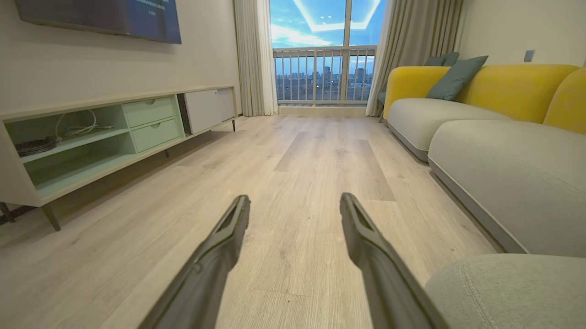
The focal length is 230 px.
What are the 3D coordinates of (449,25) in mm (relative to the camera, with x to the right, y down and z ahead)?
(2127, -1894, 3006)

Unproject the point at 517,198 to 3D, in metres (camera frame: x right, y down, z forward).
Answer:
(0.746, 0.111, 0.734)

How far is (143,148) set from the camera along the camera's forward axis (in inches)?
56.16

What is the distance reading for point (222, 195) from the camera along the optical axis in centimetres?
128.2

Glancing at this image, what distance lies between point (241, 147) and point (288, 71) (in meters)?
2.336

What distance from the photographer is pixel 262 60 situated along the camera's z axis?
11.670 ft

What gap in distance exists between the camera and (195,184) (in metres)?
1.417

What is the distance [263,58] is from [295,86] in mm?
733

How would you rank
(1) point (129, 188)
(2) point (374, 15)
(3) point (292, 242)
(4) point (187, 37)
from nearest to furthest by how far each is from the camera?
(3) point (292, 242) → (1) point (129, 188) → (4) point (187, 37) → (2) point (374, 15)

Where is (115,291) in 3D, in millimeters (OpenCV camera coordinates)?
(-564, 405, 706)

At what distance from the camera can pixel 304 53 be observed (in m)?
3.819

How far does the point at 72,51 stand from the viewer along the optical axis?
127.2cm

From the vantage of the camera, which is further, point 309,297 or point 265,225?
point 265,225

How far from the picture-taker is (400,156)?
1822 mm

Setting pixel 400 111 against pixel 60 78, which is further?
pixel 400 111

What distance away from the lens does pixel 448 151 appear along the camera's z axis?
1.227 m

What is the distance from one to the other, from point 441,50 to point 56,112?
4.049 m

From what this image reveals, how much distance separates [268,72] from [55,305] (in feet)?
11.736

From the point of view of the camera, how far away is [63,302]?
666 mm

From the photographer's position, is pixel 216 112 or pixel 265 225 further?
pixel 216 112

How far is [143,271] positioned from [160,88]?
68.01 inches

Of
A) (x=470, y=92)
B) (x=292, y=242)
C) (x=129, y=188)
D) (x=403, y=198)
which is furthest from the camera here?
(x=470, y=92)

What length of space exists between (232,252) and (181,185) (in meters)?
1.484
